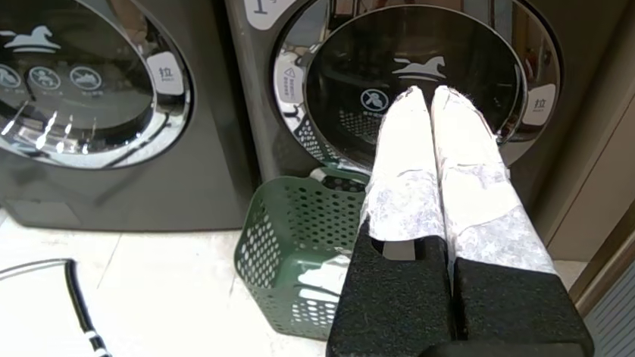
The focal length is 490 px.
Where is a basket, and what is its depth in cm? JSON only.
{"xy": [295, 244], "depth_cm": 127.1}
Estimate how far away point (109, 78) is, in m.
0.947
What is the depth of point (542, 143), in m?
1.027
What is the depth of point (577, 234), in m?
1.276
